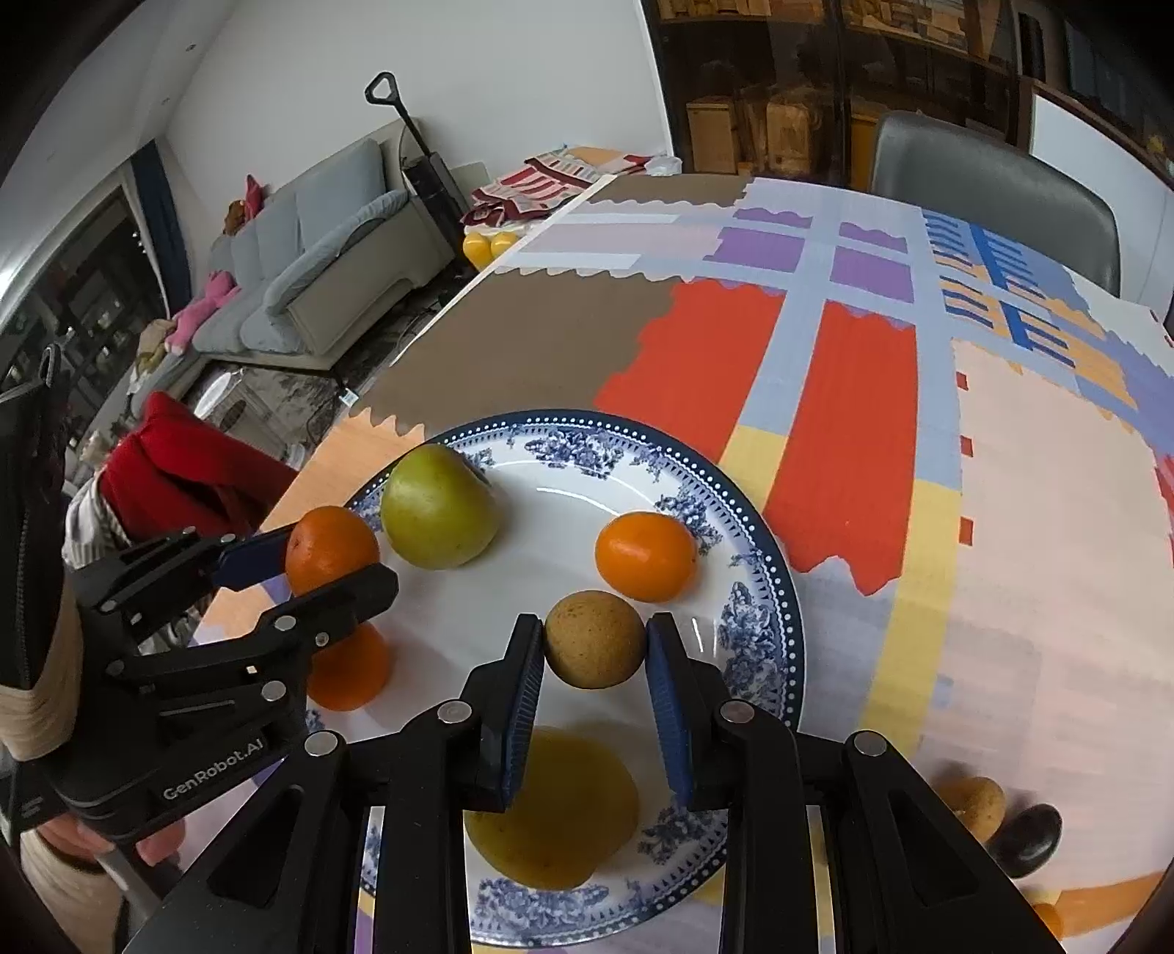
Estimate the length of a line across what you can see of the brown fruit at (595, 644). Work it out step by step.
Physical size ≈ 2.5 cm
Endpoints: (595, 590), (595, 689)
Size in pixels = 689 - 590 = 99 px
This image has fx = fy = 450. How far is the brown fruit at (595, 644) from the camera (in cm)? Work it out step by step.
Distance from the camera = focal length * physical size / size in pixels = 450 * 2.5 / 99 = 11.4 cm
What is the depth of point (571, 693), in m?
0.15
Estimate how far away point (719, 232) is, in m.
0.30
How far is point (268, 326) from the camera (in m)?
1.42
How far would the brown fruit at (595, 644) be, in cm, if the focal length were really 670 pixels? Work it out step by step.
Distance from the camera = focal length * physical size / size in pixels = 670 * 2.5 / 99 = 16.9 cm
